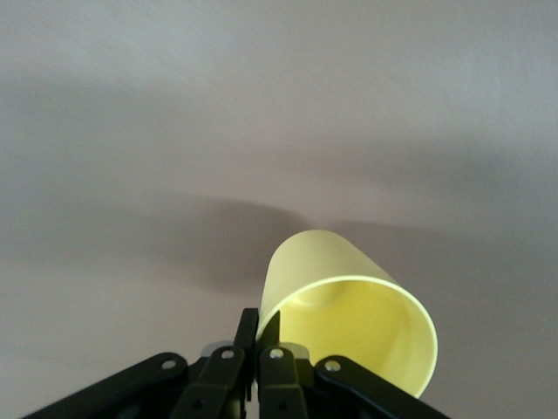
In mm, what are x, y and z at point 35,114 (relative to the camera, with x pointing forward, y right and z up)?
(238, -176, 70)

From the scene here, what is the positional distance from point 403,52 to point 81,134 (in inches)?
8.90

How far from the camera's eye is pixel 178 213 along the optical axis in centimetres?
25.5

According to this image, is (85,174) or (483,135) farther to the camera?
(85,174)

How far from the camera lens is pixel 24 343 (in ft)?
1.013

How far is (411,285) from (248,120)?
173mm

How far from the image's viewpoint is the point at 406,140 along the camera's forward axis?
22.6 centimetres

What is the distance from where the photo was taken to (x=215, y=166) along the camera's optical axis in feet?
0.789

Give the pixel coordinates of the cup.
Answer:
(349, 319)

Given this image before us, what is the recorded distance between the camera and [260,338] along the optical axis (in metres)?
0.134

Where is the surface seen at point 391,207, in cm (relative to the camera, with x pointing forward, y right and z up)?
(24.2, 7.8, 0.4)

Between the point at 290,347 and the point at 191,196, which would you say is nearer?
the point at 290,347

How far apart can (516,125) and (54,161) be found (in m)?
0.324

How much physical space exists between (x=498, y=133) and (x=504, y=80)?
33mm

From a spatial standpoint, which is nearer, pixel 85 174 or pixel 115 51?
pixel 115 51

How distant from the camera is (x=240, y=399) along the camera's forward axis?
110mm

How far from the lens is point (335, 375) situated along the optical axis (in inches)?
4.12

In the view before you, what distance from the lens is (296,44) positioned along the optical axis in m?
0.211
